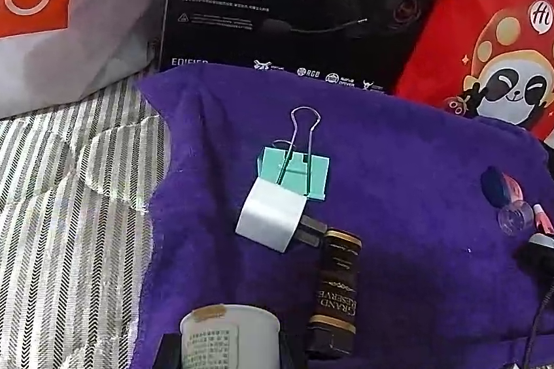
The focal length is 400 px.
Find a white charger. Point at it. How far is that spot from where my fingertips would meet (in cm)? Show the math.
Where the fingertips would meet: at (228, 348), depth ≈ 13.1 cm
White charger: at (274, 215), depth ≈ 19.6 cm
Ahead = object depth − fingertip depth = 19.6 − 13.1 = 6.5 cm
Right of the fingertips ≈ 2.2 cm
Down from the fingertips ≈ -4.9 cm
Distance = √(ahead² + right² + down²) = √(6.5² + 2.2² + (-4.9)²) = 8.4 cm
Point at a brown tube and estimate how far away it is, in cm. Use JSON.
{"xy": [336, 290], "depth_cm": 19.3}
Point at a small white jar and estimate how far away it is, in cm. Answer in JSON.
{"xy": [228, 368], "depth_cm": 9.7}
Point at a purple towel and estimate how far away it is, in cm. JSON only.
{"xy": [419, 208], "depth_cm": 25.9}
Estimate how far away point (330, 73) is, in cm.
30.9
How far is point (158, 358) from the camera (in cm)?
10.3
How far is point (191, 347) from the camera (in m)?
0.104
